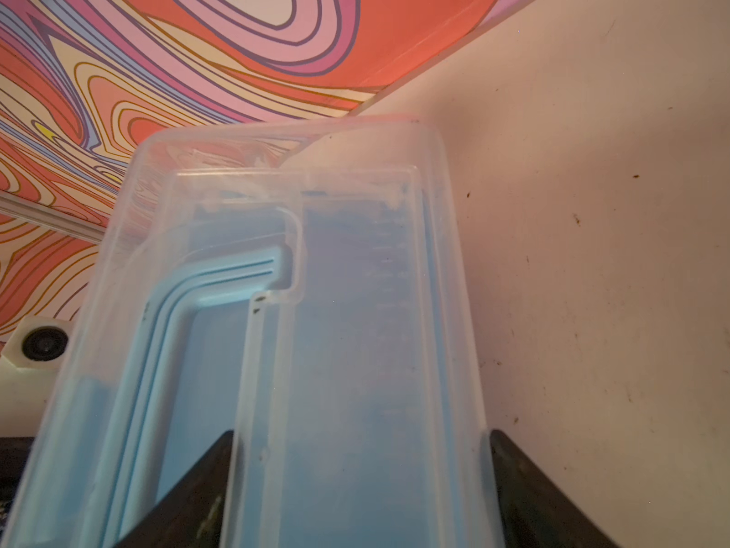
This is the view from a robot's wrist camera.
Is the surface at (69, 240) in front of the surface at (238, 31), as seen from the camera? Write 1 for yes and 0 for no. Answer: 0
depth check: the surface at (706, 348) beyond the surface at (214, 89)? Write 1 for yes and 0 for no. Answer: 0
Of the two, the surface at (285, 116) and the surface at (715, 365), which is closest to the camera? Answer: surface at (715, 365)
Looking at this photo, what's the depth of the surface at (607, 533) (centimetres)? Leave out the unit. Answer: 13.5
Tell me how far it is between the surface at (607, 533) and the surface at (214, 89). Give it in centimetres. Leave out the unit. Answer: 50.4
